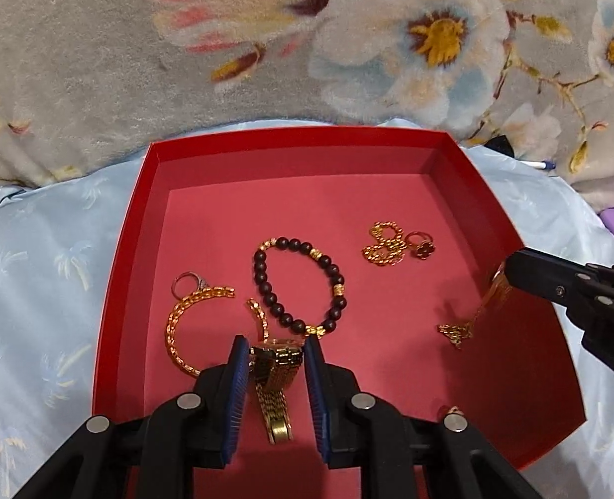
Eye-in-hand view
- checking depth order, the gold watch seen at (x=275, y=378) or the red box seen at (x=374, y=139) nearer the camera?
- the gold watch
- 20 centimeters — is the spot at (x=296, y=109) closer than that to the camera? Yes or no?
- no
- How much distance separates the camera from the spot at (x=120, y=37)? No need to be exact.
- about 18 centimeters
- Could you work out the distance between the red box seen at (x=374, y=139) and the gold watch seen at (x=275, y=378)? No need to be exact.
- about 19 centimeters
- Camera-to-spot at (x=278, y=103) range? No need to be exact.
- about 29 centimeters
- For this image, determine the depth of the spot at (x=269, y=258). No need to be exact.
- about 20 centimeters
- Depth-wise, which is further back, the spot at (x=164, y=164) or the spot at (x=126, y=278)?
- the spot at (x=164, y=164)
